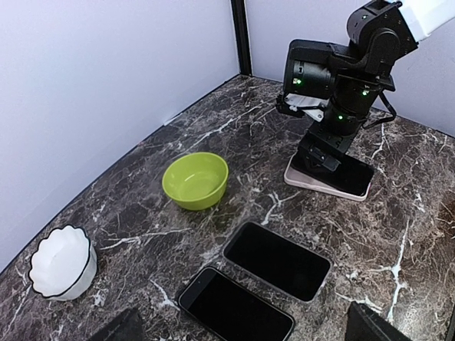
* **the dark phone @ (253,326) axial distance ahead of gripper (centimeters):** 13.8
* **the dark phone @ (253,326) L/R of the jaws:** right
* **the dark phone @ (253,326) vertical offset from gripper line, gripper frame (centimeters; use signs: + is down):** 19.6
